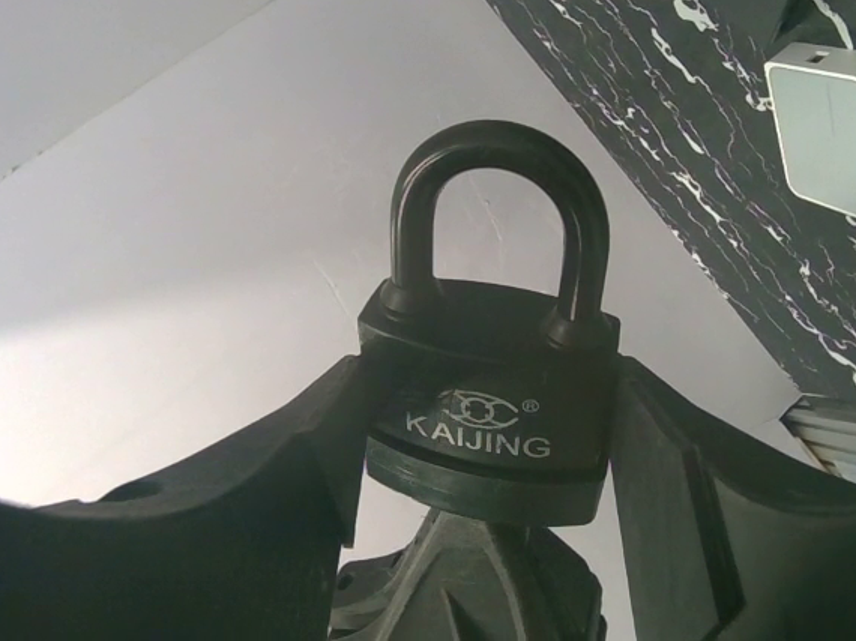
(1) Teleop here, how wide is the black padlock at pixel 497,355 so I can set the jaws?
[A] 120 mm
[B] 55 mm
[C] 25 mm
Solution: B
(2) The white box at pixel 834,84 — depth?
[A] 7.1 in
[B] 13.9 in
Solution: B
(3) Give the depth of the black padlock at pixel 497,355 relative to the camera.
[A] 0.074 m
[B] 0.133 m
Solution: B
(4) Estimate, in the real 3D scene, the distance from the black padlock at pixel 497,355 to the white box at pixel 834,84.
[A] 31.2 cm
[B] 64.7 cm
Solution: A
